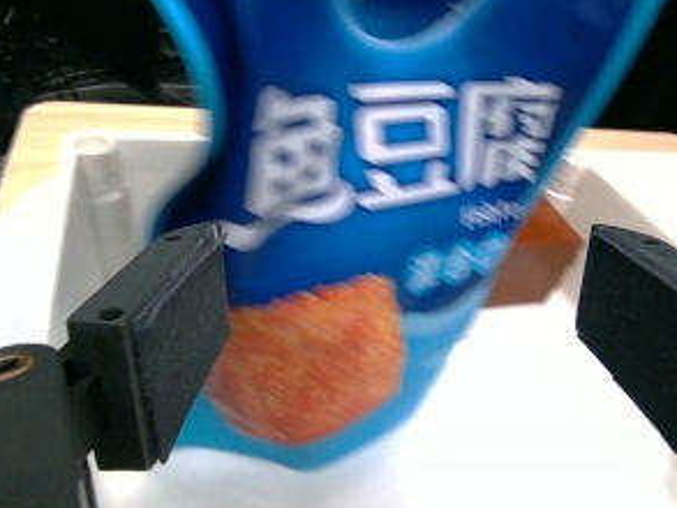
Distance (the pouch seen at (x=391, y=208), point (x=638, y=215)) - 203mm
measured depth of the pouch seen at (x=391, y=208) - 147mm
range point (x=146, y=169) to point (x=292, y=497) - 162mm
point (x=146, y=169) depth from viewpoint - 244mm
point (x=638, y=215) range from camera - 276mm
point (x=139, y=19) camera depth - 1412mm
